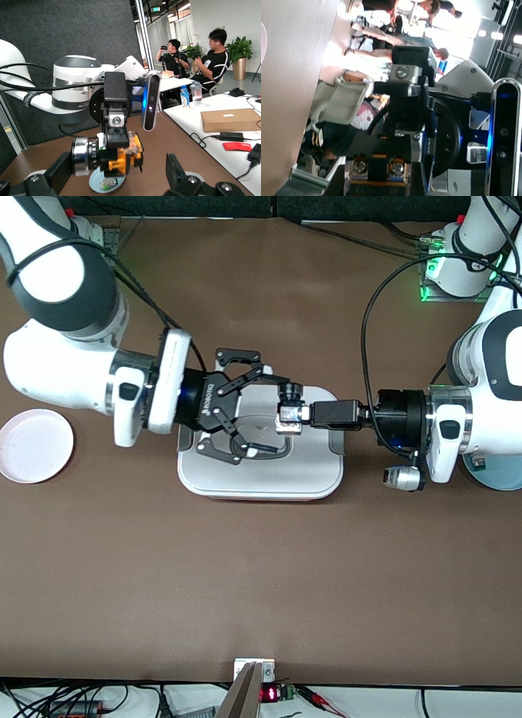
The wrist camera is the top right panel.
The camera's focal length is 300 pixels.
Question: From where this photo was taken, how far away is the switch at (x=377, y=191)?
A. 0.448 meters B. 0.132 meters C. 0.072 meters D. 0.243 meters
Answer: B.

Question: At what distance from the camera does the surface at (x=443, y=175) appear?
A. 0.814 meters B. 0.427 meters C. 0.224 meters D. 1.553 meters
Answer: C.

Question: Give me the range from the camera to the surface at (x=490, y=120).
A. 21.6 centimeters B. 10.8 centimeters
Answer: A.

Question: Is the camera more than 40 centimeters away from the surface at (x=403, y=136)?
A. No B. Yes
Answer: A.

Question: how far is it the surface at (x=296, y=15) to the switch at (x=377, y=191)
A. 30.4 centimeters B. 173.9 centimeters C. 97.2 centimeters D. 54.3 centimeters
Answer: C.

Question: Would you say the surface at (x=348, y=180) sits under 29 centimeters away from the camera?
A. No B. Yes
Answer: B.

